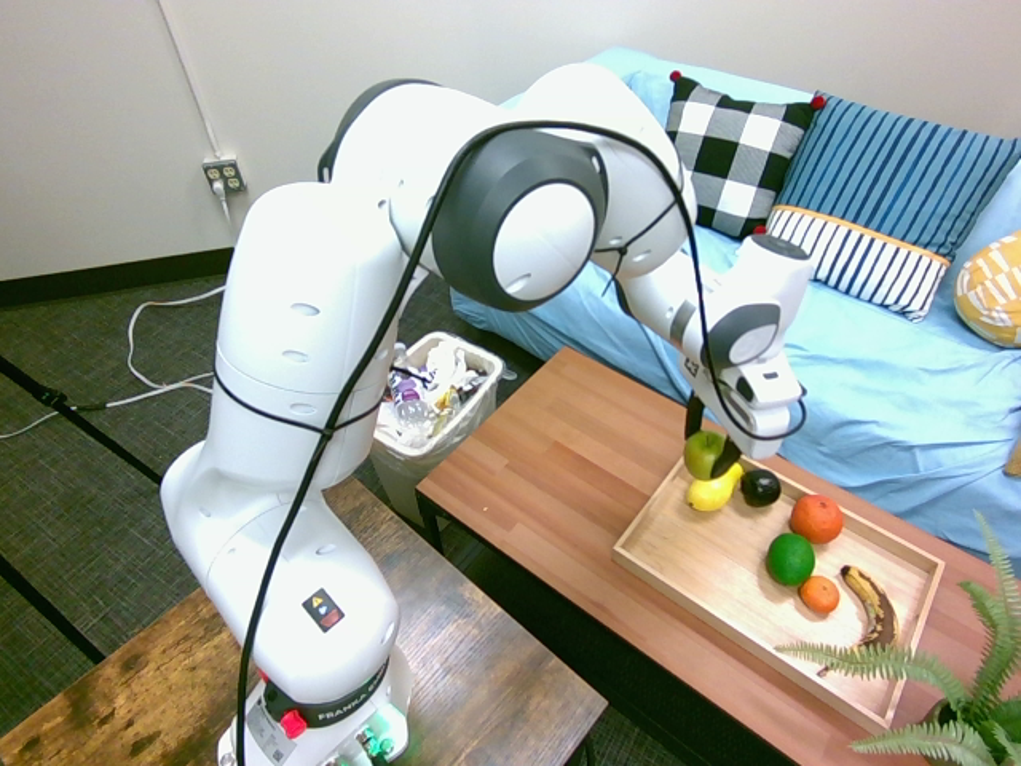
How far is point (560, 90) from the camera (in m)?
0.42
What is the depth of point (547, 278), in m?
0.36
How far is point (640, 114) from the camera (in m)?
0.43
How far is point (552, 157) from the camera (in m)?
0.34
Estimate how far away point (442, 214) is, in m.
0.35
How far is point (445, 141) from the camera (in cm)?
36.0
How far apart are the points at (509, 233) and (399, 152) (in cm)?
10.1
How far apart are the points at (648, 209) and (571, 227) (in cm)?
12.9
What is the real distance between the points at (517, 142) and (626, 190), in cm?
12.1
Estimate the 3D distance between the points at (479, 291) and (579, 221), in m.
0.07
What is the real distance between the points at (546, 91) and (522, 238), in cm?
15.8
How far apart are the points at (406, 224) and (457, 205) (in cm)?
5.9
